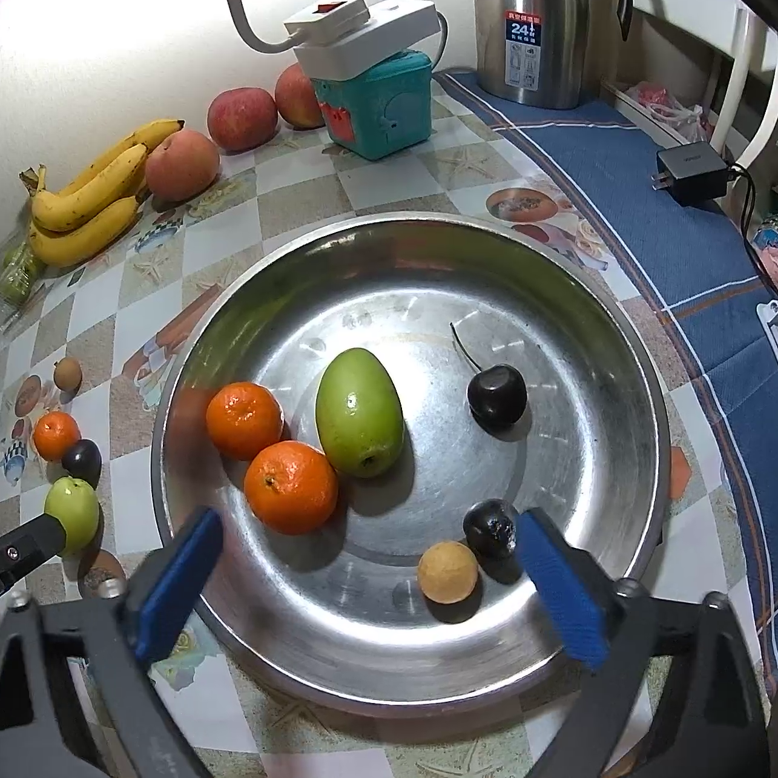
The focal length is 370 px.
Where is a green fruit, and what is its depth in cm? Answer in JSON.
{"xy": [356, 404], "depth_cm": 14.6}
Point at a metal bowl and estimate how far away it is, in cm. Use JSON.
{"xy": [326, 612], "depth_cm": 14.9}
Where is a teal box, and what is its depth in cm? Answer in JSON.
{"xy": [379, 112], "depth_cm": 21.1}
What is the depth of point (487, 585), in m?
0.143
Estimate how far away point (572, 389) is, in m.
0.164
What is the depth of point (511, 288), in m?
0.178
